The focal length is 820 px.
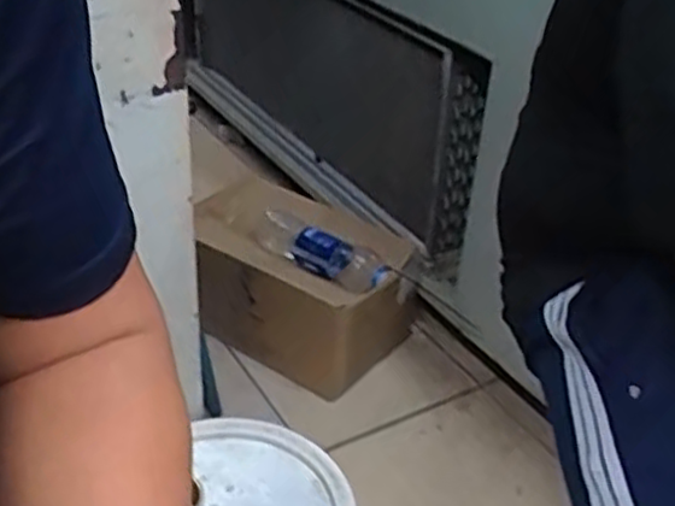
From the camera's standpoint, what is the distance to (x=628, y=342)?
63.7 cm

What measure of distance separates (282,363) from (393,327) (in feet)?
0.79

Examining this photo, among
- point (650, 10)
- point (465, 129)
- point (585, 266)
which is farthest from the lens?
point (465, 129)

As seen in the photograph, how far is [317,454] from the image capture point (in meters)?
1.00

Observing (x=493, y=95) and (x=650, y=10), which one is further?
(x=493, y=95)

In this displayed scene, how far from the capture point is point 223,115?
2.40 metres

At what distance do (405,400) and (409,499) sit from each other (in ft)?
0.80

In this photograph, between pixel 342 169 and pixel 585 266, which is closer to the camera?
pixel 585 266

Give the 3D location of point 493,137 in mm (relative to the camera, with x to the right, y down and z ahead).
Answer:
(263, -194, 1384)

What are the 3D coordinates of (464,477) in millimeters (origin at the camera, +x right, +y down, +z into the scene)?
(222, 393, 1436)

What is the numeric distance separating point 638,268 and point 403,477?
0.89 metres

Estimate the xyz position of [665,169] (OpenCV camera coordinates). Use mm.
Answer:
(214, -55, 538)

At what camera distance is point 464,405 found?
1643 millimetres

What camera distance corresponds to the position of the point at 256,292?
1.57 metres

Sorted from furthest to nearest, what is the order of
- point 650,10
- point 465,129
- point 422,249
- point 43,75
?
point 422,249, point 465,129, point 650,10, point 43,75

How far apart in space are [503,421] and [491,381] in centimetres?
8.7

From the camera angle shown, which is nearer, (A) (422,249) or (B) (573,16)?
(B) (573,16)

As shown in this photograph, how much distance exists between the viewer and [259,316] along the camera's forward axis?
158.8 centimetres

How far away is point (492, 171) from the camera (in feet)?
4.50

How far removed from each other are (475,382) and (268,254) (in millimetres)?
498

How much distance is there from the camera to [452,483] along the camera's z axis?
4.632 feet

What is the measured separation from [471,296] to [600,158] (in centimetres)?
91.3

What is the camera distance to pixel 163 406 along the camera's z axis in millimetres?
365
